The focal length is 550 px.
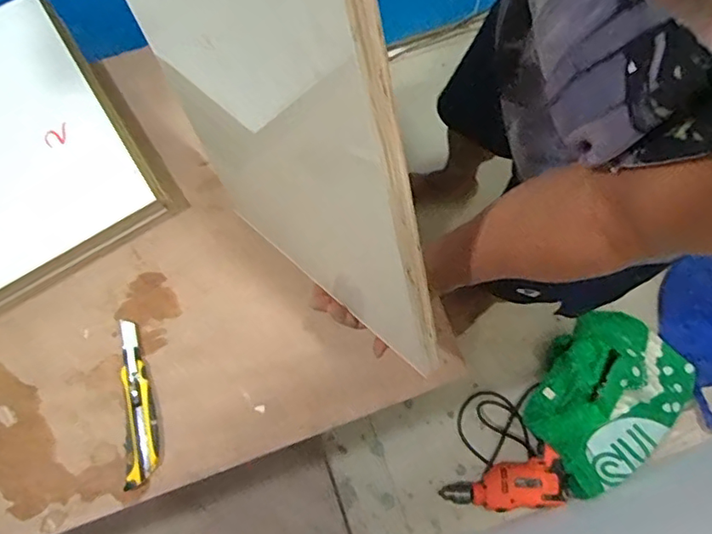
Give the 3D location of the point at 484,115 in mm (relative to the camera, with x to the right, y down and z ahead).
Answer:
(174, -206, 749)

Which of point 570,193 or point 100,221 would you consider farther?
point 100,221

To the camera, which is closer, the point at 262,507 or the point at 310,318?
the point at 310,318

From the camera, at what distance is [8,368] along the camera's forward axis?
719mm

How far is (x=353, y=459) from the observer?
3.866 feet

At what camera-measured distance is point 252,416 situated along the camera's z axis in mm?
695

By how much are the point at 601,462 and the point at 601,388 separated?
0.147 metres

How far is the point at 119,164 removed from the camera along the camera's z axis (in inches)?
26.92

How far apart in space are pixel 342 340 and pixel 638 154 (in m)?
0.479

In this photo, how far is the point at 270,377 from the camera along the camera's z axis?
705 millimetres

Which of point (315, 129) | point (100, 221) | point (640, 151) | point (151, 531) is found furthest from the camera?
point (151, 531)

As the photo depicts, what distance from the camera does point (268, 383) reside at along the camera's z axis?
702 mm

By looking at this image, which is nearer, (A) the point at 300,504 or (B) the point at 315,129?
(B) the point at 315,129

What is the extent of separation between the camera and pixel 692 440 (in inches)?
46.31

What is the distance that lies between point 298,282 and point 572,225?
0.441m

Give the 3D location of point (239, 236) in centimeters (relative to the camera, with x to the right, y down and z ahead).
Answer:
(-16.5, -4.3, 78.1)

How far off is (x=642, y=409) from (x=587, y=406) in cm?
10.3

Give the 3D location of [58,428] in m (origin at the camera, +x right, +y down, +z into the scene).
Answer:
(-0.374, 0.203, 0.692)

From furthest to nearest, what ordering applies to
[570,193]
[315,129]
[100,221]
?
[315,129], [100,221], [570,193]

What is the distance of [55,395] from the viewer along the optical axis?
27.85 inches

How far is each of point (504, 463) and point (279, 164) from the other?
2.555ft

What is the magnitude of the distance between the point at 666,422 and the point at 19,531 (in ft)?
3.620

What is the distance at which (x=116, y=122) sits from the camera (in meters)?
0.749
